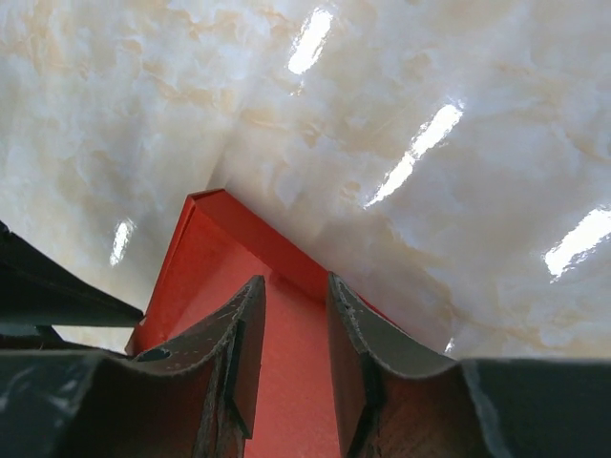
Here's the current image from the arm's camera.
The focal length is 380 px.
Q: How far is the paper box at [210, 258] from me, looking through this camera, in inches?
A: around 6.6 inches
Q: Is the surface at [473, 171] farther from the camera than the surface at [104, 335]?
A: no
Q: delta depth the surface at [21, 84] vs the surface at [91, 312], in inches?
A: around 1.9 inches
Q: Say whether the surface at [118, 281] is located less than 4.6 inches from the camera that shot this.
A: no
Q: ok so the surface at [374, 80] and the surface at [235, 179], which one is further away from the camera in this shot
A: the surface at [235, 179]
